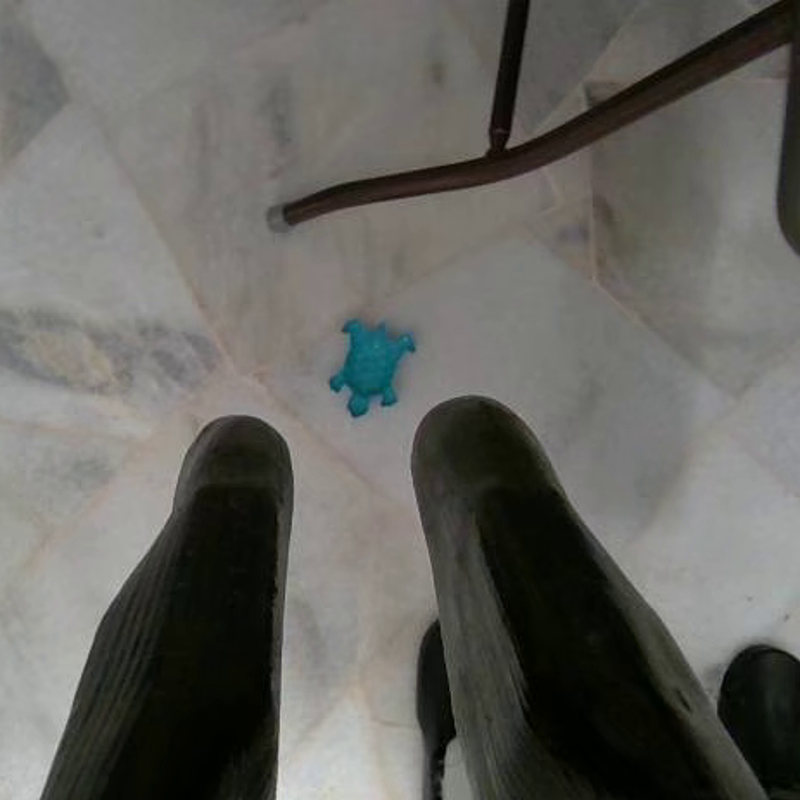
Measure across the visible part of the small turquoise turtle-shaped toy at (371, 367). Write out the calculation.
Actual size ≈ 8.7 cm
Edge pixels: (359, 416), (383, 323)
Size in pixels = √((383 - 359)² + (416 - 323)²) = 96 px
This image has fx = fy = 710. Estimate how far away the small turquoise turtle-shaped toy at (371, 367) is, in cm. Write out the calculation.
Depth = focal length · actual size / size in pixels = 710 · 8.7 / 96 = 64.3 cm
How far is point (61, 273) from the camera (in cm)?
67.0
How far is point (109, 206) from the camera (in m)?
0.673
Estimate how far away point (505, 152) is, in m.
0.580
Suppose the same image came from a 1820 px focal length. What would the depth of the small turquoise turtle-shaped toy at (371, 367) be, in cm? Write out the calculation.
Depth = focal length · actual size / size in pixels = 1820 · 8.7 / 96 = 164.9 cm
